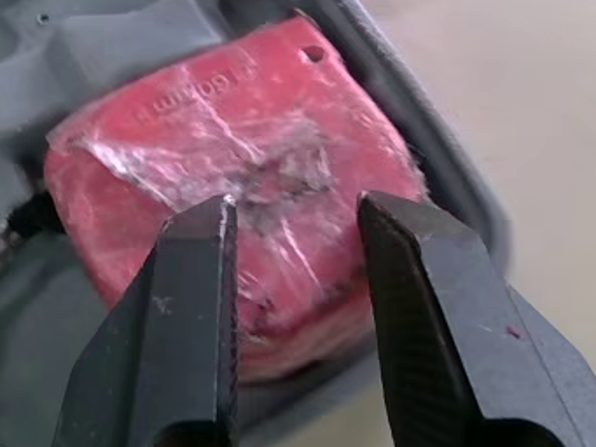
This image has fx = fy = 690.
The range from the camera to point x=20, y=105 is 125 mm.
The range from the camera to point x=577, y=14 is 154 mm.
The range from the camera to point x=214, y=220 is 87 mm.
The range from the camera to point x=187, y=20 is 128 mm.
